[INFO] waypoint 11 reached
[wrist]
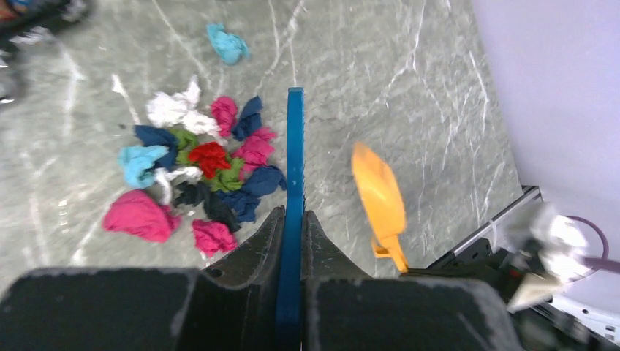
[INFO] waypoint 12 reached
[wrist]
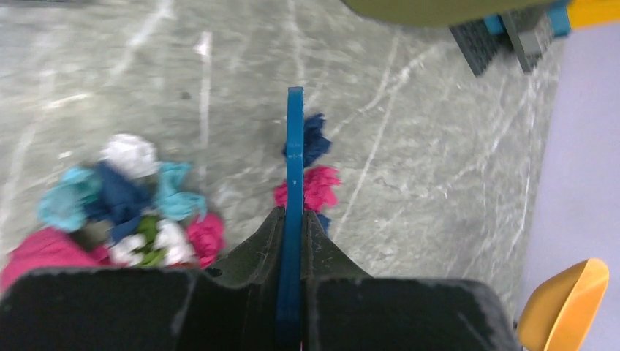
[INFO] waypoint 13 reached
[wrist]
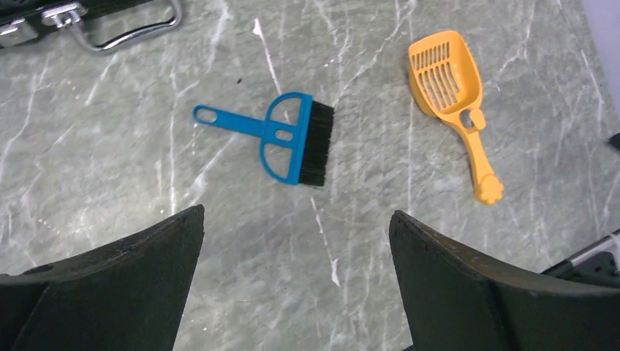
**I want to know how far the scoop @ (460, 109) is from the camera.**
Estimated at 0.41 m.

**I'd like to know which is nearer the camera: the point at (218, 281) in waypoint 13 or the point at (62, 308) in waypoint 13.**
The nearer one is the point at (62, 308) in waypoint 13.

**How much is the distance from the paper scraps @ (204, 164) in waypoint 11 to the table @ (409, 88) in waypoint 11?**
Best guess: 0.35 m.

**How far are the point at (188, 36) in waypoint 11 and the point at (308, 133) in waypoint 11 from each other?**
I'd say 0.19 m.

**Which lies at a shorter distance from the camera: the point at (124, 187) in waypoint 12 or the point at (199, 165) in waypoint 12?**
Should be the point at (124, 187) in waypoint 12.

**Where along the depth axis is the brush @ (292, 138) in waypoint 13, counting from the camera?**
Estimated at 0.36 m.

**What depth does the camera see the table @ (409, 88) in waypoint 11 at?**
Depth: 0.52 m.

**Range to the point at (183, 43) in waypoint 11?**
Roughly 0.37 m.

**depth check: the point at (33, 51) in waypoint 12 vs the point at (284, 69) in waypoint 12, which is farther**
The point at (284, 69) in waypoint 12 is the farther one.

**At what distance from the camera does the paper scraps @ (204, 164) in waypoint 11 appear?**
Roughly 0.36 m from the viewpoint.

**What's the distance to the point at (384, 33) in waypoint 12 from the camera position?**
The depth is 0.36 m.

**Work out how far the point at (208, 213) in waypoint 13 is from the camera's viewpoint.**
0.33 m or so.

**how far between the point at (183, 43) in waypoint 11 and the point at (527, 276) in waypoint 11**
Best guess: 0.42 m.

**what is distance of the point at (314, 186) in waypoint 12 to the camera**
Its depth is about 0.32 m.

